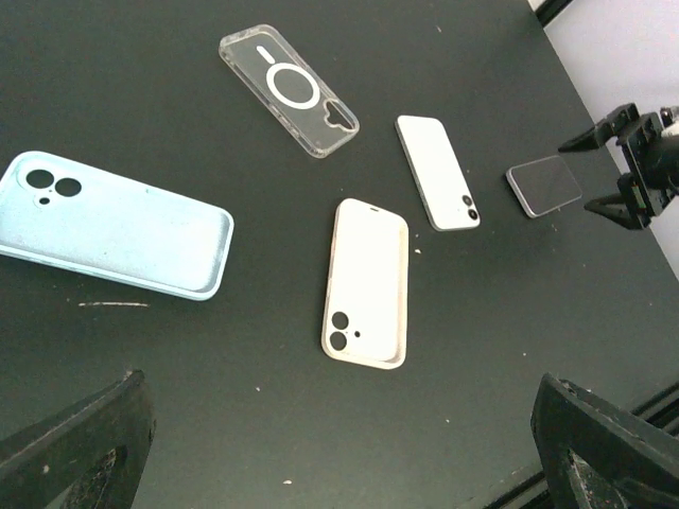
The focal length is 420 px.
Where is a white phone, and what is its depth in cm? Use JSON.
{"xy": [436, 171], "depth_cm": 47.3}
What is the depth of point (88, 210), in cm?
29.1
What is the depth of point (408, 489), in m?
0.325
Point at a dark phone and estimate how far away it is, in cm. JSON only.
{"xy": [543, 185], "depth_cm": 57.3}
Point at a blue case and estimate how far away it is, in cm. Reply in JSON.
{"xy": [111, 226], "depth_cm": 29.4}
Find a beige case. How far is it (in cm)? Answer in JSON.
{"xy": [367, 282], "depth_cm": 37.5}
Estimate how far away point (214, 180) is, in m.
0.348
